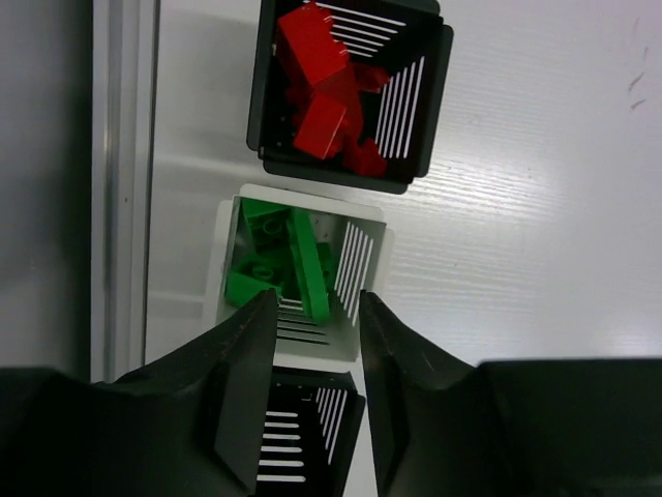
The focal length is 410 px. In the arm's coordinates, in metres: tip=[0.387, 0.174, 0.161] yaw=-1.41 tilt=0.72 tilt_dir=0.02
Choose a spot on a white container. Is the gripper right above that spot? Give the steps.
White container: pixel (368, 275)
Going straight down, the gripper lands at: (303, 254)
Gap right in the picture ≈ 0.032 m
Gap up in the picture ≈ -0.006 m
Picture right, in the arm's axes = (cos(yaw), sin(yaw)) = (cos(-1.41), sin(-1.41)) = (0.160, -0.987)
Picture up, in the arm's axes = (-sin(yaw), cos(yaw)) = (0.987, 0.160)
Move = gap right × picture right + gap up × picture up = 0.032 × (0.160, -0.987) + (-0.006) × (0.987, 0.160) = (-0.001, -0.033) m
Goal = tip + move = (0.387, 0.174) + (-0.001, -0.033) = (0.386, 0.141) m
Distance to move = √((-0.001)² + (-0.033)²) = 0.033 m
Lined up (within 0.02 m)? 0.033 ≥ 0.02, so no
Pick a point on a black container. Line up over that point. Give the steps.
Black container: pixel (410, 104)
Going straight down, the gripper lands at: (303, 254)
Gap right in the picture ≈ 0.056 m
Gap up in the picture ≈ 0.082 m
Picture right, in the arm's axes = (cos(yaw), sin(yaw)) = (cos(-1.41), sin(-1.41)) = (0.160, -0.987)
Picture up, in the arm's axes = (-sin(yaw), cos(yaw)) = (0.987, 0.160)
Move = gap right × picture right + gap up × picture up = 0.056 × (0.160, -0.987) + 0.082 × (0.987, 0.160) = (0.090, -0.042) m
Goal = tip + move = (0.387, 0.174) + (0.090, -0.042) = (0.477, 0.132) m
Distance to move = √(0.090² + (-0.042)²) = 0.099 m
Lined up before the move (within 0.02 m)? 0.099 ≥ 0.02, so no
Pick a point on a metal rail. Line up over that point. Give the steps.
Metal rail: pixel (123, 186)
Going straight down, the gripper lands at: (303, 254)
Gap right in the picture ≈ -0.127 m
Gap up in the picture ≈ 0.040 m
Picture right, in the arm's axes = (cos(yaw), sin(yaw)) = (cos(-1.41), sin(-1.41)) = (0.160, -0.987)
Picture up, in the arm's axes = (-sin(yaw), cos(yaw)) = (0.987, 0.160)
Move = gap right × picture right + gap up × picture up = -0.127 × (0.160, -0.987) + 0.040 × (0.987, 0.160) = (0.019, 0.132) m
Goal = tip + move = (0.387, 0.174) + (0.019, 0.132) = (0.406, 0.306) m
Distance to move = √(0.019² + 0.132²) = 0.133 m
Lined up before the move (within 0.02 m)? 0.133 ≥ 0.02, so no
